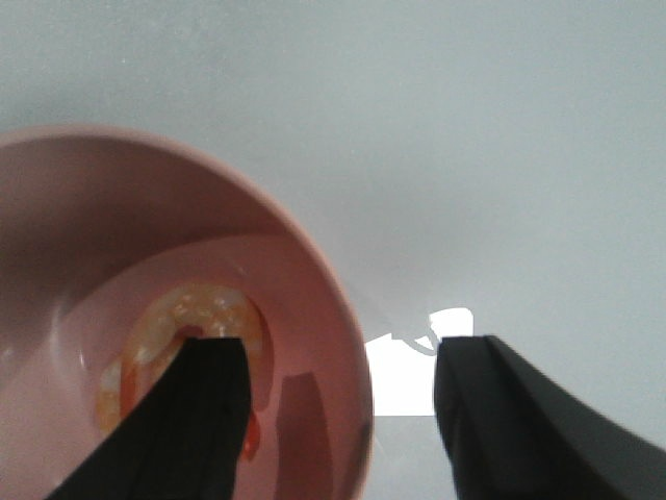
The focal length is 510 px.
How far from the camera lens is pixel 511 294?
0.603 feet

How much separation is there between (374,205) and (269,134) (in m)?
0.044

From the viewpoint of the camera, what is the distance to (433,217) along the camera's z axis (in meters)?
0.181

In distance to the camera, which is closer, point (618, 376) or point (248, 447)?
point (248, 447)

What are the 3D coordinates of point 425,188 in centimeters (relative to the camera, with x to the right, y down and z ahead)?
(3.3, -1.8, 18.0)

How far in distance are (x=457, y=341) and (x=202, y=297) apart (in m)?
0.090

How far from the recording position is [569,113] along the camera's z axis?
0.587 feet

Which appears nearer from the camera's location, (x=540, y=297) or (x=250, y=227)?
(x=250, y=227)

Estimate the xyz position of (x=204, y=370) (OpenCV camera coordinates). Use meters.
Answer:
(-0.024, 0.025, 0.098)

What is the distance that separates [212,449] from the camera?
0.262 feet

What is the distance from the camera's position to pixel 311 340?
6.50 inches

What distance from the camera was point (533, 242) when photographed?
18.2cm

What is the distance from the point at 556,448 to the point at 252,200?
0.105 m

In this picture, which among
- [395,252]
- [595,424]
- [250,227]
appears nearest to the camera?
[595,424]

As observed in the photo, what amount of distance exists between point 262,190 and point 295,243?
2.3cm

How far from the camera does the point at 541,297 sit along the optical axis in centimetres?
18.4

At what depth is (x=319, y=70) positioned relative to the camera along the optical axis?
0.175 metres

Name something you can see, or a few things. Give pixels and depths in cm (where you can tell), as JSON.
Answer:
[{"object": "shrimp", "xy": [178, 324], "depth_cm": 16.6}, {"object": "pink bowl", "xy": [313, 271]}]
